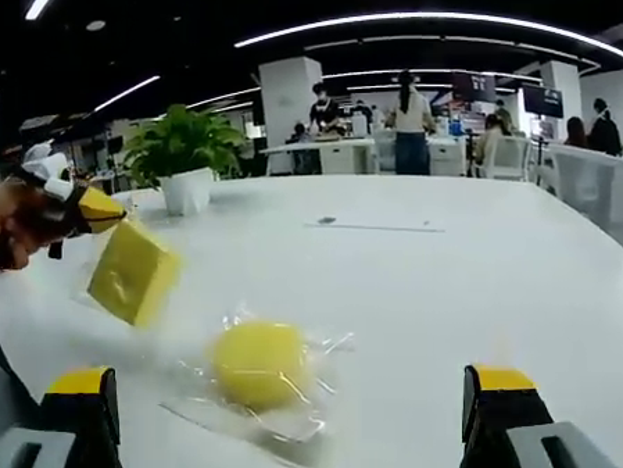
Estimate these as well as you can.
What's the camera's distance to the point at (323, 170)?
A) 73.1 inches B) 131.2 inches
B)
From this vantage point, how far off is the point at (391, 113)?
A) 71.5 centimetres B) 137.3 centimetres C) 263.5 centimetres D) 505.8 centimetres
C)
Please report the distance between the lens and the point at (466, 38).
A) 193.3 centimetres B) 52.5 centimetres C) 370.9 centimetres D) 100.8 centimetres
C)
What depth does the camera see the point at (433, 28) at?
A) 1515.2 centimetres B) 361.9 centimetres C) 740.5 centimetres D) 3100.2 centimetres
B)
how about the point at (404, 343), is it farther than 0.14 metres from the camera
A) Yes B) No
A)
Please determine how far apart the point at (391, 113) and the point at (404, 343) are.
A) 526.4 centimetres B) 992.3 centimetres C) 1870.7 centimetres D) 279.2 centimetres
D)
